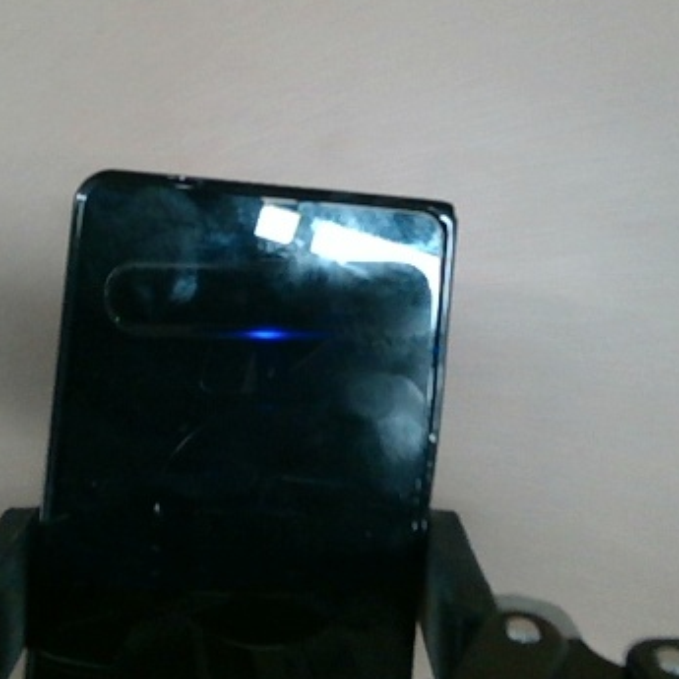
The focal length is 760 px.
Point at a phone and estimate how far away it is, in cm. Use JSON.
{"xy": [245, 433], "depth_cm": 13.7}
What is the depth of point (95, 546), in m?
0.137
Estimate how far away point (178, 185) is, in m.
0.138
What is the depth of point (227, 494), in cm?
13.7
